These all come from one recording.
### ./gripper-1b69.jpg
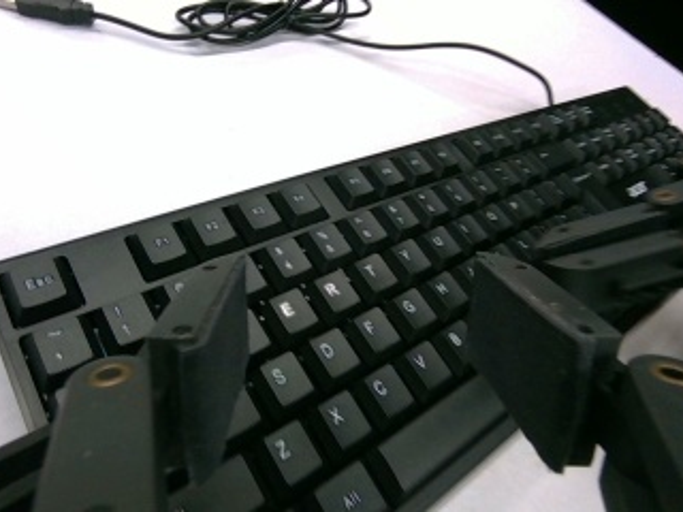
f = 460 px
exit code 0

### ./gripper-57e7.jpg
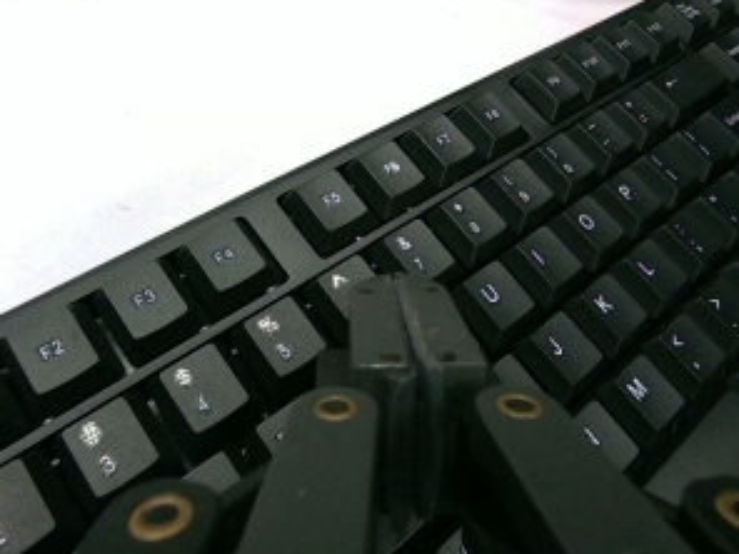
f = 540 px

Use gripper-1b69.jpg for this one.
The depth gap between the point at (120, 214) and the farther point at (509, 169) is 6.2 cm.
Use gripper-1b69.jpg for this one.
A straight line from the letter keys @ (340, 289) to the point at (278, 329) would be 2.8 cm long.
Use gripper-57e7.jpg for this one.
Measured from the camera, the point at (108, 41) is 16.9 cm away.
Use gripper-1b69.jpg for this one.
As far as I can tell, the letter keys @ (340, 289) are 16.8 cm from the camera.
